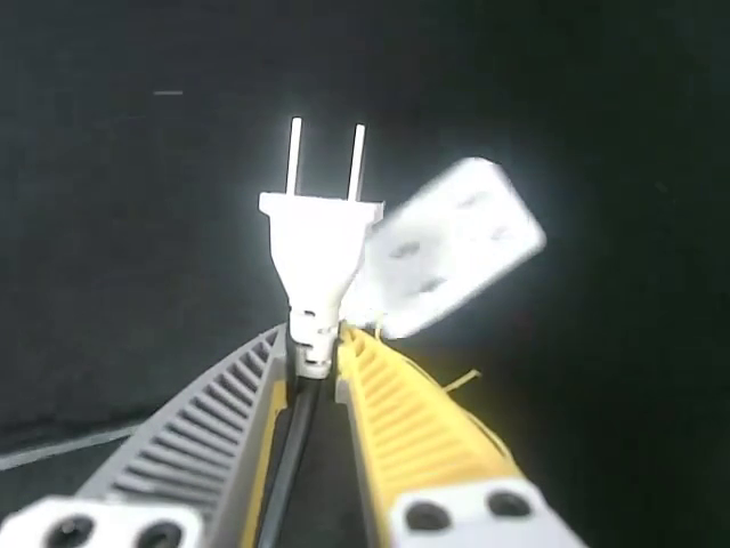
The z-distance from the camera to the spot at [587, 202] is 6 inches.
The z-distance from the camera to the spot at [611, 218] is 6 inches.
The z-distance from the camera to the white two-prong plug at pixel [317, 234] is 4 inches.
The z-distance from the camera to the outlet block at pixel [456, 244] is 6 inches.
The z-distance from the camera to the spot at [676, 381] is 6 inches.
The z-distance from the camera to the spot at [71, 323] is 7 inches.
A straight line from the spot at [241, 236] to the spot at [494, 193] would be 3 inches long.
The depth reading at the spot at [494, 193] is 6 inches.
